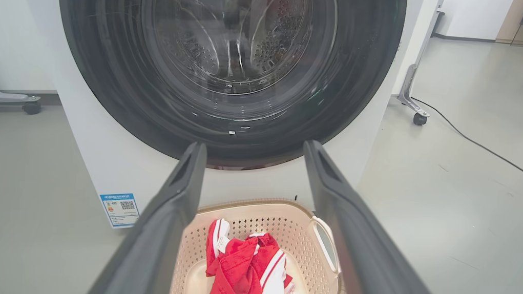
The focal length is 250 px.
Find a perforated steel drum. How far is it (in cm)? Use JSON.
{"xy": [281, 28], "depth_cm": 40.5}
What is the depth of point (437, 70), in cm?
177.0
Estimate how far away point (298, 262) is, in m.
0.497
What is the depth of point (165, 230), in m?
0.066
